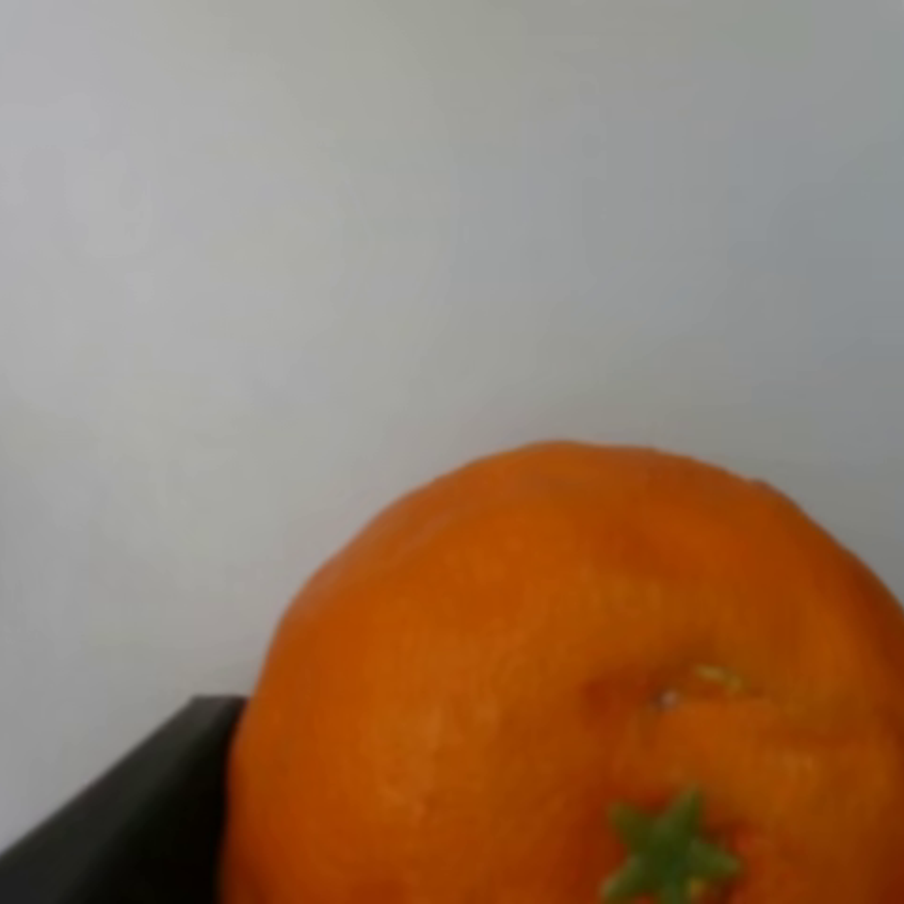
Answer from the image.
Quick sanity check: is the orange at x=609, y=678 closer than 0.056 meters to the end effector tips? Yes.
